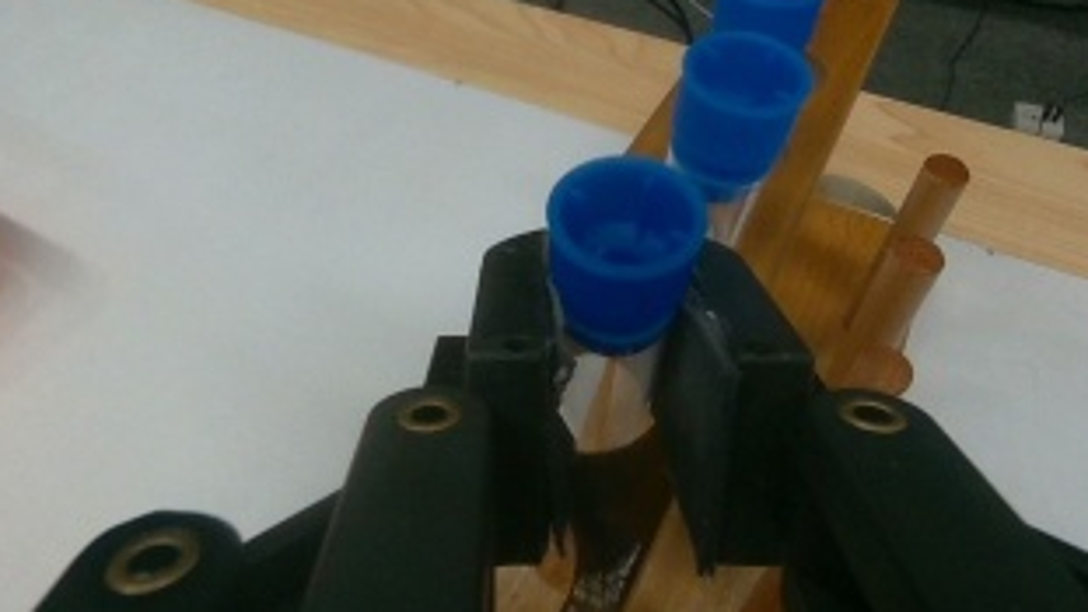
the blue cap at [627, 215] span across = 1.4cm
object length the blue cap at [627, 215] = 2.0cm
